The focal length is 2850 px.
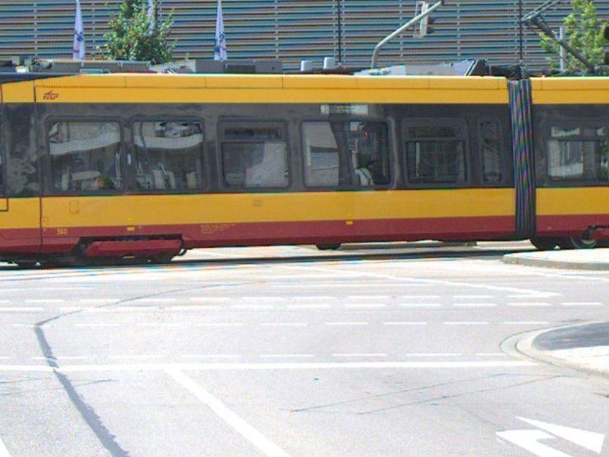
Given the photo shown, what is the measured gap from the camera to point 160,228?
4933 centimetres

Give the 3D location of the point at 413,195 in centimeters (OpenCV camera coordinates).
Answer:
(200, -60, 5251)

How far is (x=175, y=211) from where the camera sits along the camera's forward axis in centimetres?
4957

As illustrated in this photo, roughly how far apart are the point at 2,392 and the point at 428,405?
3279 mm

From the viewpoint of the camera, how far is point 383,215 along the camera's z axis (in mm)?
51746

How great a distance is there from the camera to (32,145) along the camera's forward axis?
159 feet

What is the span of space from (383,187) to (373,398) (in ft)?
102

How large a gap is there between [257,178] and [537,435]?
108ft

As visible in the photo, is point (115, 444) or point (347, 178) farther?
point (347, 178)

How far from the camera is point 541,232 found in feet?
178

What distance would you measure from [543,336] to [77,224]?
803 inches

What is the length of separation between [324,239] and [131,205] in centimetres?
424

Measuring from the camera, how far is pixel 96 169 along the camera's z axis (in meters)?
49.0

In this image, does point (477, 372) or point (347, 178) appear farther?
point (347, 178)

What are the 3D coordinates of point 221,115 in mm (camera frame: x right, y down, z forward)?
(-1444, -1975, 49938)

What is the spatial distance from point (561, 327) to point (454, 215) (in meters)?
22.3

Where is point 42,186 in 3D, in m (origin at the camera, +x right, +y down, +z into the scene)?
(-4.40, -0.70, 47.74)

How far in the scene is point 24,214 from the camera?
4795cm

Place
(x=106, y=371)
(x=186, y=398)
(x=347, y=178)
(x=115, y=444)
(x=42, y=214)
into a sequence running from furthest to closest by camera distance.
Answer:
(x=347, y=178) > (x=42, y=214) > (x=106, y=371) > (x=186, y=398) > (x=115, y=444)

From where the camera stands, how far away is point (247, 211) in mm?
50421

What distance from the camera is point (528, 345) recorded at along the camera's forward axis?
27499 mm

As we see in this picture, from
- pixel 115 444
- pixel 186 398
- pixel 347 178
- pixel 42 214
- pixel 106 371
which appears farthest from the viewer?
pixel 347 178
